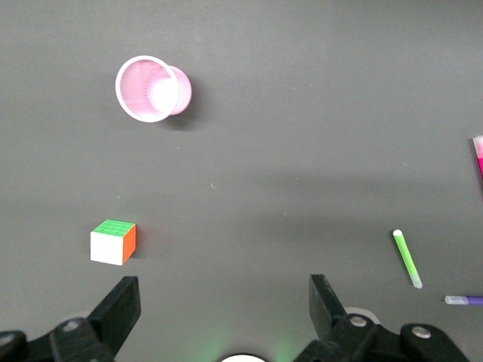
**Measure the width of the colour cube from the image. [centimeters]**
I'd estimate 8.6cm.

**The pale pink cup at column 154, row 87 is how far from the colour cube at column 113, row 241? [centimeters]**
roughly 28.3cm

